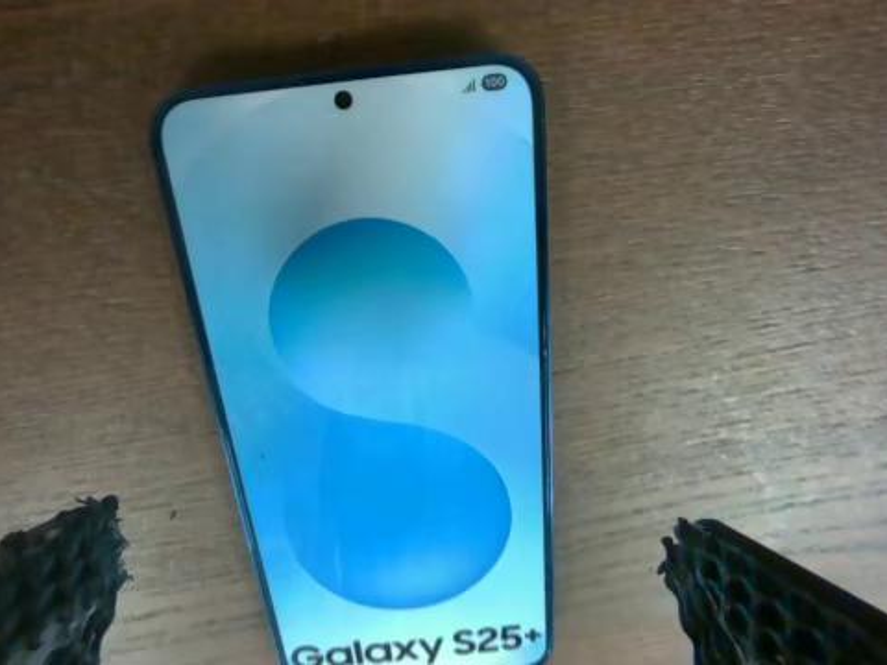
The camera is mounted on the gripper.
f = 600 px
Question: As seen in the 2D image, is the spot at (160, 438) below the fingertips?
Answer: no

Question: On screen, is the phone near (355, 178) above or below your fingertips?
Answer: above

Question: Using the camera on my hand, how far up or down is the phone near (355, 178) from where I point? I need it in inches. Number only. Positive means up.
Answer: +1.9

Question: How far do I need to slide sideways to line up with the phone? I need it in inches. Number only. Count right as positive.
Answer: -0.4

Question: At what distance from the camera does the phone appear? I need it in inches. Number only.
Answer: 4.6

